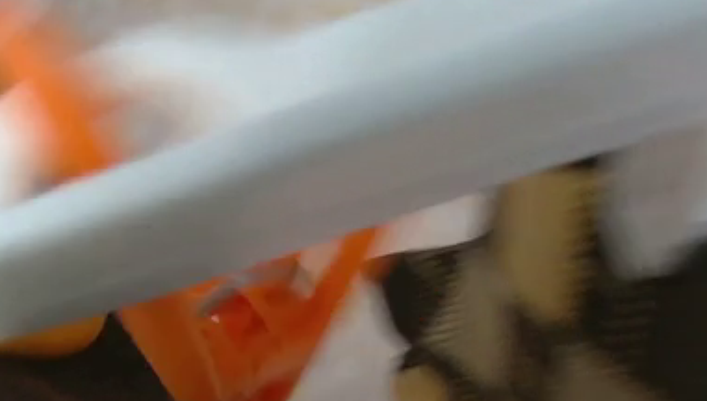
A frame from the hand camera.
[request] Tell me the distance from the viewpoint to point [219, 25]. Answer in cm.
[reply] 53.9 cm
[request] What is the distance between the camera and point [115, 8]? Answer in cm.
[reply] 55.0 cm
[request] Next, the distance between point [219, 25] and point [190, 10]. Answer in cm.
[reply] 2.5 cm
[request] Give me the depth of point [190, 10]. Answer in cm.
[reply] 54.6 cm
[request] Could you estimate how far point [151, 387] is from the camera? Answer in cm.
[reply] 10.3 cm
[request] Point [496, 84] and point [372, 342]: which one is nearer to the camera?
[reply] point [496, 84]
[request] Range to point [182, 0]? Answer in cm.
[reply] 55.0 cm
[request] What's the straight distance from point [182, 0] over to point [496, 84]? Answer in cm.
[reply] 51.8 cm
